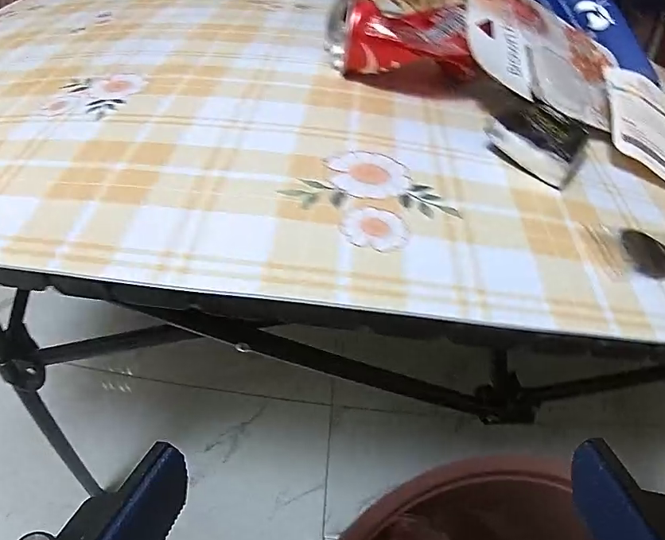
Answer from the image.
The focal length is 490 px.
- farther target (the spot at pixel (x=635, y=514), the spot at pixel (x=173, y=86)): The spot at pixel (x=173, y=86)
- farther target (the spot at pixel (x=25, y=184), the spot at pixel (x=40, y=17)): The spot at pixel (x=40, y=17)
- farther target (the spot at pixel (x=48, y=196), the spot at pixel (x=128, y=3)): The spot at pixel (x=128, y=3)
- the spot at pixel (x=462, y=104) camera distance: 0.29 meters
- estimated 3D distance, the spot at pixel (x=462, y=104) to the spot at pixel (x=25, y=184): 0.25 meters
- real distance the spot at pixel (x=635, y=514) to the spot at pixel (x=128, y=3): 0.55 meters
